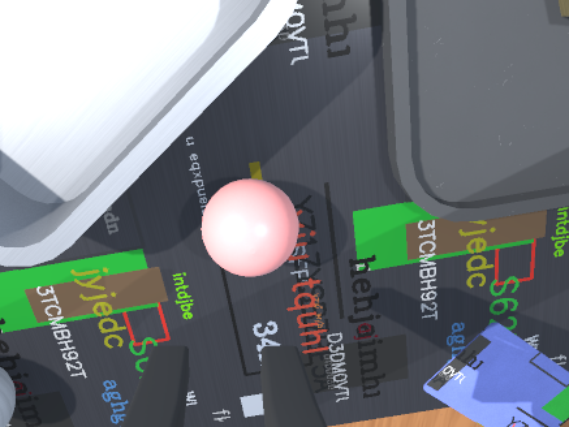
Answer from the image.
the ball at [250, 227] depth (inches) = 7
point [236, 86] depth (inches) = 7
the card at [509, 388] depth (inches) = 11
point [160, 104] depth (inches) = 7
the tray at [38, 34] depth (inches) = 6
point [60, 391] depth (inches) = 9
